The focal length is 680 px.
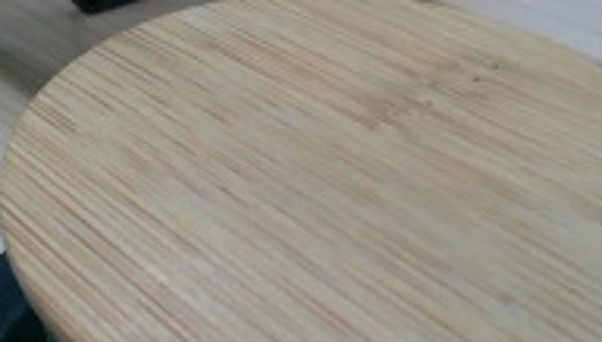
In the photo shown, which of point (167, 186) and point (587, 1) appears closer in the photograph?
point (167, 186)

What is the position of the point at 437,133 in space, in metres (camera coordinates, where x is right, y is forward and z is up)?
(0.012, 0.062, 0.003)

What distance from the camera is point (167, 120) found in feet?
0.199

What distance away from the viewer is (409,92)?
0.066m

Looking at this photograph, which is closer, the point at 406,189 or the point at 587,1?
the point at 406,189

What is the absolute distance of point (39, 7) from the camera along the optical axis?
35.5cm

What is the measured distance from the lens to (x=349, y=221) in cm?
5.2

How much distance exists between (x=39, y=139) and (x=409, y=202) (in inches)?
1.25

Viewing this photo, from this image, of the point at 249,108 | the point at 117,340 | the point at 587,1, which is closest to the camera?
the point at 117,340

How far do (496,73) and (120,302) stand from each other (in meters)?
0.045

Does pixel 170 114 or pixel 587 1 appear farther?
pixel 587 1

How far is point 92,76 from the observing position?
0.216 ft

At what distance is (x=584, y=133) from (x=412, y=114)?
0.015 m

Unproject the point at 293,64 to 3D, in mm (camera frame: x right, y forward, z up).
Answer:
(-1, 70, 11)

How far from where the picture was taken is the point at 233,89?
0.214ft

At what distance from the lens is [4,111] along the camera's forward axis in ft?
0.888

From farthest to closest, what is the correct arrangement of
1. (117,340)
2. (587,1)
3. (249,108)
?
(587,1), (249,108), (117,340)

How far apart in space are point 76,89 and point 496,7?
362mm

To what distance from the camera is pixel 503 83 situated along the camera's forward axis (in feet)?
0.226

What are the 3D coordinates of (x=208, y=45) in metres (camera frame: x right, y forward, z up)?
(-0.010, 0.071, 0.013)

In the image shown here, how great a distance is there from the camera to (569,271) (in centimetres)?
5.0

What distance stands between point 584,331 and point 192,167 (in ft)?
0.103
